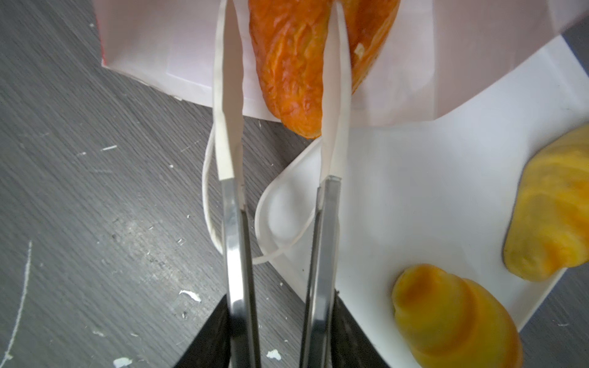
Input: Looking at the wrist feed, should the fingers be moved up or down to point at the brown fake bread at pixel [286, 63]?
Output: Up
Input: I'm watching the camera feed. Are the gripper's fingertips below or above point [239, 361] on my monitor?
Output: Above
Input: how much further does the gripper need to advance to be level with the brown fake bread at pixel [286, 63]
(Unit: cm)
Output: About 6.8 cm
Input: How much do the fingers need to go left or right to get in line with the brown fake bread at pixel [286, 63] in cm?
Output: 0.5 cm right
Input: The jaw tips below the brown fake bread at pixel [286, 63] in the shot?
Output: Yes
